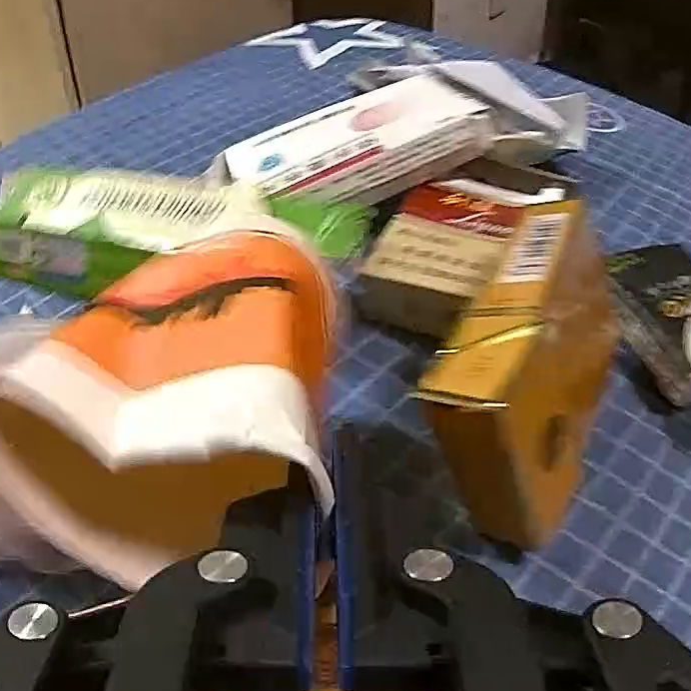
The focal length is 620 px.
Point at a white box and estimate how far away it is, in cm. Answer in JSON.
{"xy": [373, 145], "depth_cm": 23.8}
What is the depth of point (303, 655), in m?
0.07
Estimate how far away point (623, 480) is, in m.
0.16
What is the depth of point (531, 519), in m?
0.14
